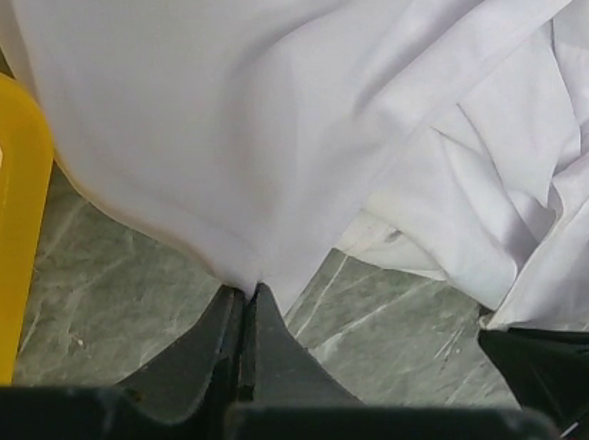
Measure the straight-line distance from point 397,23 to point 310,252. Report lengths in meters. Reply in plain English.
distance from point 397,23 to point 310,252 is roughly 0.101 m

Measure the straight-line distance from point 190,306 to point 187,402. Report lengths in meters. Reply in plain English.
distance from point 190,306 to point 187,402 is roughly 0.191 m

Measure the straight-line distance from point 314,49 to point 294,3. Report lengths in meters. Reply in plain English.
distance from point 314,49 to point 294,3 is roughly 0.018 m

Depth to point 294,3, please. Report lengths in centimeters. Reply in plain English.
The depth of point 294,3 is 20.1 cm.

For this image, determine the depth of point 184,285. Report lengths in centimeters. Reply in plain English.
The distance between the lens and point 184,285 is 25.1 cm.

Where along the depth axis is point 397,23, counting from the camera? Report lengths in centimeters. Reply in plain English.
Point 397,23 lies at roughly 22.7 cm from the camera.

